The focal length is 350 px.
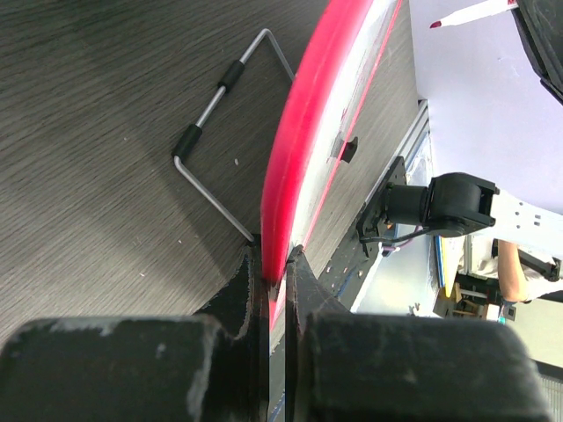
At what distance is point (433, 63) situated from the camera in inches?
25.96

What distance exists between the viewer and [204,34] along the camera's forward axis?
242 millimetres

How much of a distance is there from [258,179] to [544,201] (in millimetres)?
773

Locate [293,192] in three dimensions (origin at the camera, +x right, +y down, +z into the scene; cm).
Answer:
(0.3, -0.6, 9.6)

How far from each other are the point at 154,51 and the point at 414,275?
0.732 meters

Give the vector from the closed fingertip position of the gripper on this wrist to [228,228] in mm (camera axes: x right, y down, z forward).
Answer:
(-40, -6, 131)

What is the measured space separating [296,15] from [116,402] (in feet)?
1.192

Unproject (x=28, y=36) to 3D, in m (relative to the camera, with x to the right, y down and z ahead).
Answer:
(-0.119, -0.083, 0.161)

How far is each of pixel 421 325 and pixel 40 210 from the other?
0.633 feet

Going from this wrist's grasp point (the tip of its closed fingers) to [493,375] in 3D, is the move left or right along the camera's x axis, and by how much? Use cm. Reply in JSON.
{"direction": "right", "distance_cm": 2.2}

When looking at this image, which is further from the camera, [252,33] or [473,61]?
[473,61]

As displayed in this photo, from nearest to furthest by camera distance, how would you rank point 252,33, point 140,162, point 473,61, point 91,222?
1. point 91,222
2. point 140,162
3. point 252,33
4. point 473,61

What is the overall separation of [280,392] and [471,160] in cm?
67.6

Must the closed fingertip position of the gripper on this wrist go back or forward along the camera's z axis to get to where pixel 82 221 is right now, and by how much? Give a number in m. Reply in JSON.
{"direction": "forward", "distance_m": 0.038}

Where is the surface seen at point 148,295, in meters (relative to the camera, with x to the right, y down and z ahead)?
(-0.088, 0.054, 0.226)

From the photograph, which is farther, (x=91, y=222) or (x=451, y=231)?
(x=451, y=231)

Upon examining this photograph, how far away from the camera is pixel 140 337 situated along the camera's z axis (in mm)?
33

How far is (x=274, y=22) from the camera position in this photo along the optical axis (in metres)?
0.302

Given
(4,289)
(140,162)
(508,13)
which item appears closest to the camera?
(4,289)

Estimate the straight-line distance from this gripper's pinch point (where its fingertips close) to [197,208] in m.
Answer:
0.121

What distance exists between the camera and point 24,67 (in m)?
0.160

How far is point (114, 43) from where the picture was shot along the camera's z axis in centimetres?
19.3

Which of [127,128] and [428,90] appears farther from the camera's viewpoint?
[428,90]

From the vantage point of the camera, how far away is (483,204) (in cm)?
47.3

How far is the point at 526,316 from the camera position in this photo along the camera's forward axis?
13.933ft

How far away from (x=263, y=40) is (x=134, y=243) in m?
0.200

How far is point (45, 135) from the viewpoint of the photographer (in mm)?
170
